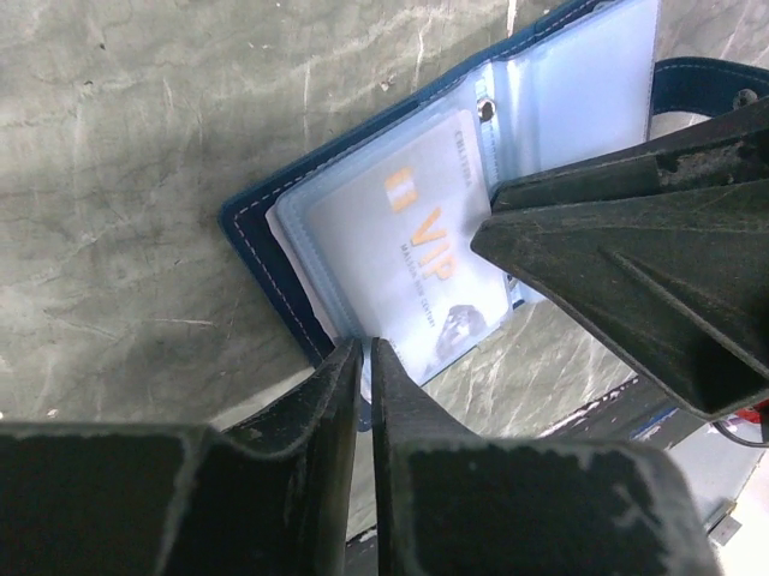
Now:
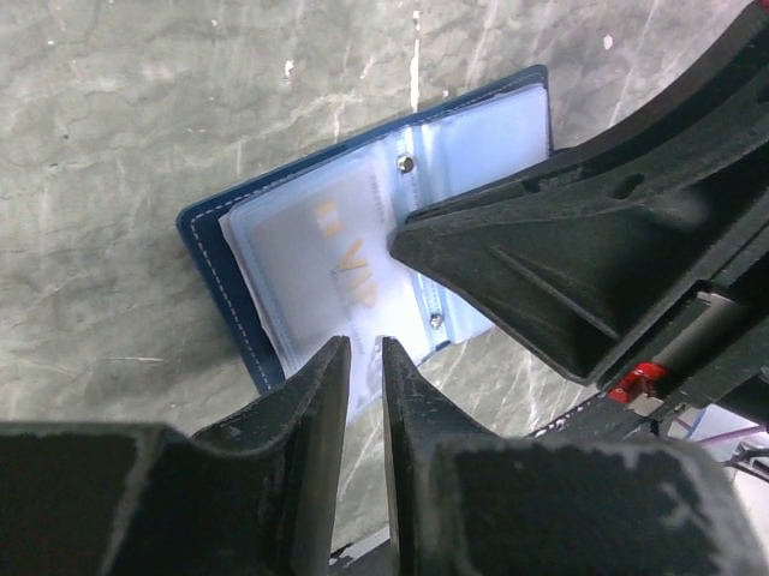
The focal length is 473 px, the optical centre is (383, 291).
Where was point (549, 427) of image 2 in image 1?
[603, 400]
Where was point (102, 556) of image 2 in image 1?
on the gripper
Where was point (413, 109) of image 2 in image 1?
[508, 32]
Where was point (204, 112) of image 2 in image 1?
[269, 22]
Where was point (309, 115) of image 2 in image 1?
[390, 33]
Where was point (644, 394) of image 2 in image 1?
moved
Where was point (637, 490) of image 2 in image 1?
on the gripper
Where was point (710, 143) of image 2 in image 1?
out of view
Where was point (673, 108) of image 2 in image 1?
moved
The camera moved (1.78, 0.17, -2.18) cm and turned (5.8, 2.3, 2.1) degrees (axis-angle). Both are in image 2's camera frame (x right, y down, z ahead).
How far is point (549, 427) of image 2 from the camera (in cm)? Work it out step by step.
In image 1: (603, 400)
Lens distortion: small
Without the rotation = (603, 400) rotated by (-5.8, -2.3, -2.1) degrees = (591, 441)
Parallax in x = 591 - 549 = 42 px
Pixels from centre = 591 - 383 = 208 px
Depth = (focal length · move right - pixels from centre · move ahead) / parallax = (473 · 1.78 - 208 · (-2.18)) / 42 = (841.94 - (-453.44)) / 42 = 1295.38 / 42 = 30.8 cm
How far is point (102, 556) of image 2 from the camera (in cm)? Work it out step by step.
In image 1: it moves with the camera, so can't triangulate
Estimated depth ≈ 3.0 cm
